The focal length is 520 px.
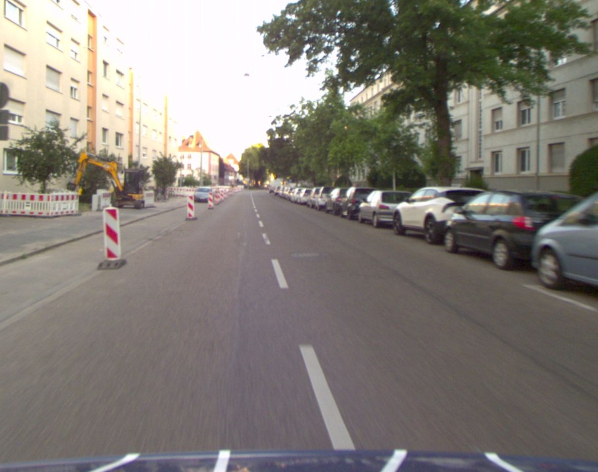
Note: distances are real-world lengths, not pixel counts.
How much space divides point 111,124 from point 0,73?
17.4 metres

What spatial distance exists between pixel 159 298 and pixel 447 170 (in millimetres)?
20910

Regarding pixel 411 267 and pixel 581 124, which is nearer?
pixel 411 267

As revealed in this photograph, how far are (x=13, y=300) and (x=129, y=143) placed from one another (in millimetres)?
41943

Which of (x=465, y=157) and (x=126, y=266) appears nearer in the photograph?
(x=126, y=266)

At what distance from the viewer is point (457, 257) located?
1220 cm

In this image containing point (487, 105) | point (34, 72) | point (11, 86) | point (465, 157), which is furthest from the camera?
point (465, 157)

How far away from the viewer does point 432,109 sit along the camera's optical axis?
2553 centimetres

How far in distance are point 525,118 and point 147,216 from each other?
25.3 meters

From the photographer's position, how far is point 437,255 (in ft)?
42.7

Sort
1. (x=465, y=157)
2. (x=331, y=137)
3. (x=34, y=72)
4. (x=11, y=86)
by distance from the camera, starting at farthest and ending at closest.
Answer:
(x=331, y=137) → (x=465, y=157) → (x=34, y=72) → (x=11, y=86)

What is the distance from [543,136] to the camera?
32922mm

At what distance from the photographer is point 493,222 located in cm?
1073

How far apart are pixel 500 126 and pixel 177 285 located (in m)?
35.6

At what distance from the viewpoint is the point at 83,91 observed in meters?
35.1

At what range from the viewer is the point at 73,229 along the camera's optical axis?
17.5 metres

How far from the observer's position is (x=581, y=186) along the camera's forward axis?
19.4 m

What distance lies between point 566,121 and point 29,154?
2849 centimetres

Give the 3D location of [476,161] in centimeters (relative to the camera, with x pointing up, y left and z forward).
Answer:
(594, -1314, 4228)

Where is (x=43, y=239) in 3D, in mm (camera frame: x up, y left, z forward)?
(-112, 7685, 14487)

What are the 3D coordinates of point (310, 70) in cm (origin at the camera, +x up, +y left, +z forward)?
(728, -30, 2253)

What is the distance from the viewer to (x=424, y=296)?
320 inches

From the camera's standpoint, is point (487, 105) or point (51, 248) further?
point (487, 105)
